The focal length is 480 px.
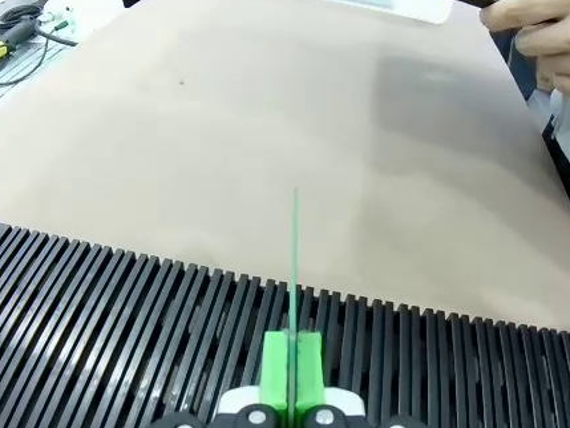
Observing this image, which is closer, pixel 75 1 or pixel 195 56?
pixel 195 56

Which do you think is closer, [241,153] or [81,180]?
[81,180]

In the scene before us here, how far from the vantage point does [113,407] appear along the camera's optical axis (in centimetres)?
20.8

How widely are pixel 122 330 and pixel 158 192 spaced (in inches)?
5.66

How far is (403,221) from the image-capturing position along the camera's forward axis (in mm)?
362

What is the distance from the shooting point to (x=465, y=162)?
0.435 meters

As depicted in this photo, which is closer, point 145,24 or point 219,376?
point 219,376

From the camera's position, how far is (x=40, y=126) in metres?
0.424

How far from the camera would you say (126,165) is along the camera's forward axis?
1.262ft

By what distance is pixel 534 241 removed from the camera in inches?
14.14

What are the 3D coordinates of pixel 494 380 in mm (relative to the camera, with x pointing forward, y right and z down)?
(235, 116, 91)

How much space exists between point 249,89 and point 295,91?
0.051m

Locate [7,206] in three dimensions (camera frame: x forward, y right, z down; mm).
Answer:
(336, -220, -7)

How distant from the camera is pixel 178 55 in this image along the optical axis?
561mm

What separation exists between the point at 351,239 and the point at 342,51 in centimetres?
35.7

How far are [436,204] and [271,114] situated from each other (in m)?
0.183

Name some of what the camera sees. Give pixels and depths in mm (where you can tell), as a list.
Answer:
- rack (126, 355): 231 mm
- PCB (294, 262)

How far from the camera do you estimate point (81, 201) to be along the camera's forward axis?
347 millimetres
